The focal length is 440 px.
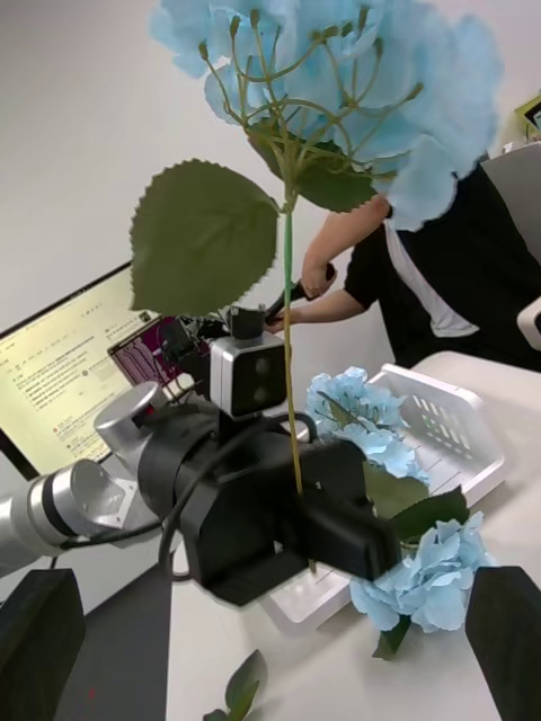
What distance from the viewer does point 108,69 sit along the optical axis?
1964mm

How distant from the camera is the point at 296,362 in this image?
2516 mm

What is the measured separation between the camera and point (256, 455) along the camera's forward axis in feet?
0.827

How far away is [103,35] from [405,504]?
2286 millimetres

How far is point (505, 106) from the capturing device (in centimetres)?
233.1

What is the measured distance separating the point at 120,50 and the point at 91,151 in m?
0.450

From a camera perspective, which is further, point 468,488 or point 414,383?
point 414,383

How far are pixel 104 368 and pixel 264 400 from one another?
1.807m

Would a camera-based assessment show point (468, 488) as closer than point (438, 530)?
No

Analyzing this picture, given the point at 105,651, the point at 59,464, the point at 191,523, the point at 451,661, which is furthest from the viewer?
the point at 105,651

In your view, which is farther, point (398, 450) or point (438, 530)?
point (398, 450)

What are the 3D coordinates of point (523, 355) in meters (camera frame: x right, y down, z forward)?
(0.596, -0.015, 1.014)

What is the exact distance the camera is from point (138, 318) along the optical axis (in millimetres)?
2041

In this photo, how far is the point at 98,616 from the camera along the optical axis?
97.36 inches

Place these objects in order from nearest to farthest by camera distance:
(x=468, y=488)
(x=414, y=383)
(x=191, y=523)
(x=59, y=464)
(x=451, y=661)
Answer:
(x=191, y=523) → (x=451, y=661) → (x=468, y=488) → (x=414, y=383) → (x=59, y=464)

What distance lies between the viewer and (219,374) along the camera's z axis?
0.822 feet

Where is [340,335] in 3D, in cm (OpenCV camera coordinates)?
(43.5, -15.4, 253.9)

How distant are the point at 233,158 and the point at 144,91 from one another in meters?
0.494

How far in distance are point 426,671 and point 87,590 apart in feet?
8.499

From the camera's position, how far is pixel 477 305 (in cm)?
104.2

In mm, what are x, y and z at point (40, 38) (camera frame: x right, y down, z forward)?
(-963, -1387, 1878)

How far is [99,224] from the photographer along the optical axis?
84.49 inches

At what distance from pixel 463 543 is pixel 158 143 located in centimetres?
217.9
